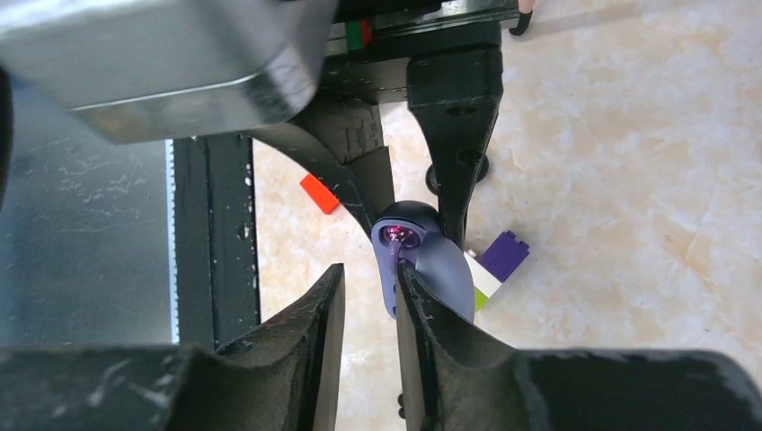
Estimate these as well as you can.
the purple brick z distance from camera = 37 cm
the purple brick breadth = 4 cm
